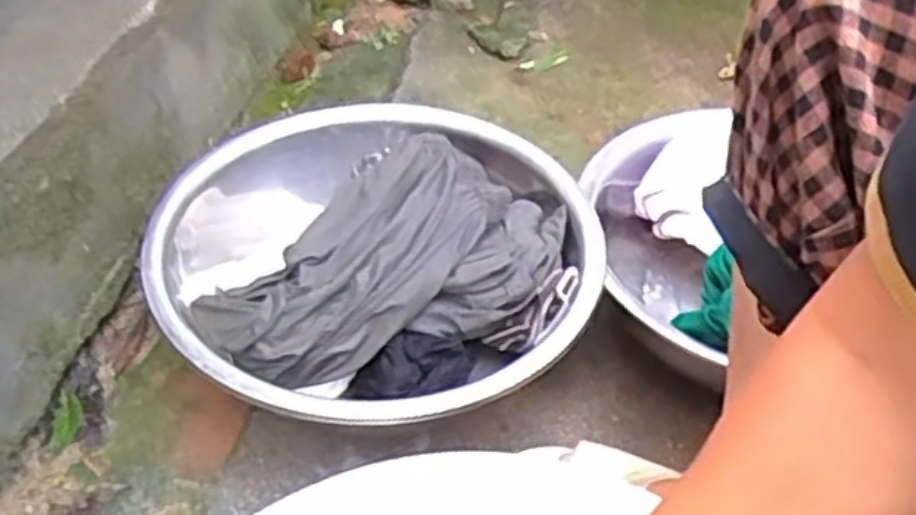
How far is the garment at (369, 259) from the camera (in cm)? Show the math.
Edges: (189, 321), (565, 208)
True span ≈ 32.6 cm
Apparent span = √((565 - 189)² + (321 - 208)²) = 393 px
Focal length ≈ 900 px
Distance = focal length · true span / apparent span = 900 · 32.6 / 393 = 74.7 cm
